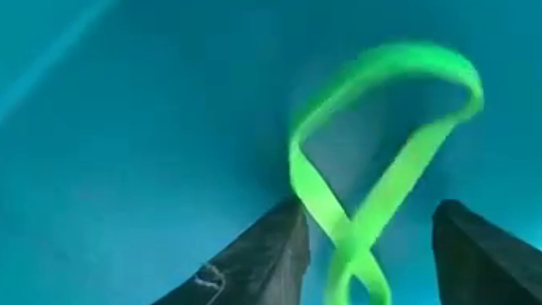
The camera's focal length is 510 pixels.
From the lens, the spot at pixel (x=460, y=141) is about 104 mm away.
In camera coordinates, the spot at pixel (x=364, y=198) has a depth of 110 mm.
Seen from the camera, the spot at pixel (x=179, y=198) lies at a depth of 109 mm.
Measured point to point, the spot at pixel (x=460, y=141) and the spot at pixel (x=218, y=82) are 51 mm apart.
The 3D distance between the spot at pixel (x=364, y=198) and the spot at pixel (x=5, y=87) comes to 72 mm.
The distance between the lens and the spot at pixel (x=218, y=82) is 96 mm.
Measured from the camera, the spot at pixel (x=5, y=87) is 96 mm away.
